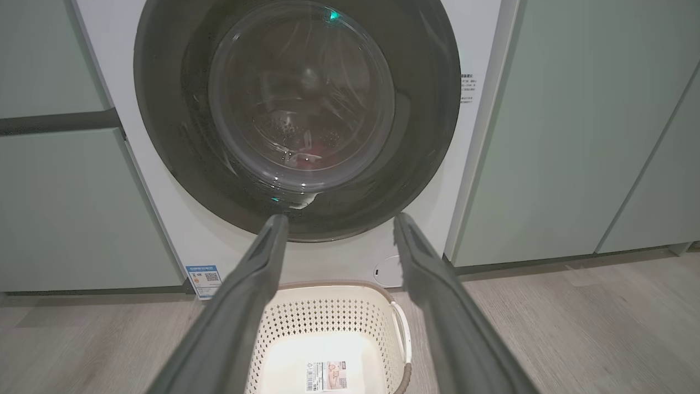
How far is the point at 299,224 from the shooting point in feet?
1.72

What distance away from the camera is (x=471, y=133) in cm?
49.1

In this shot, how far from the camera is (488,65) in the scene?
425 mm

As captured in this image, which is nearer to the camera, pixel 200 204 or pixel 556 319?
pixel 200 204

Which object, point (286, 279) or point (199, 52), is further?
point (286, 279)

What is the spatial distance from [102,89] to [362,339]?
26.04 inches

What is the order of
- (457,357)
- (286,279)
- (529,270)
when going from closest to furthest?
1. (457,357)
2. (286,279)
3. (529,270)

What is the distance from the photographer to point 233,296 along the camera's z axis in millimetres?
71

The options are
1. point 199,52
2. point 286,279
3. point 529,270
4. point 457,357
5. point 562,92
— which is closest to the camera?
point 457,357

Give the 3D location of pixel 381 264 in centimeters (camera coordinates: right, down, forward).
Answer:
(7.4, 16.0, 65.4)

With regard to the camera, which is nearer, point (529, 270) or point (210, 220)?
point (210, 220)

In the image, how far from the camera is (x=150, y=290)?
0.70 metres

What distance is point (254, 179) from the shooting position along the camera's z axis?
1.655ft

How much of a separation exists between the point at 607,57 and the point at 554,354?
0.60 meters

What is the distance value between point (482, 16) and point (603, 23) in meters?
0.22

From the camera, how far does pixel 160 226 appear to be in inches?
21.43

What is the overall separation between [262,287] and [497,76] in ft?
1.66

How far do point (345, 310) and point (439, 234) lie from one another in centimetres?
26.6

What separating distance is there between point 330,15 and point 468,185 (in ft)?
1.35

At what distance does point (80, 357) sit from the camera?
23.36 inches

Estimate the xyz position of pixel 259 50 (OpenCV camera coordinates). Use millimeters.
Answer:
(-137, -222, 403)

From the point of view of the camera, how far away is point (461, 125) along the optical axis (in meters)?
0.48

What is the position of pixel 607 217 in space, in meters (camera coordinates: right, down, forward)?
(0.638, 0.051, 0.659)
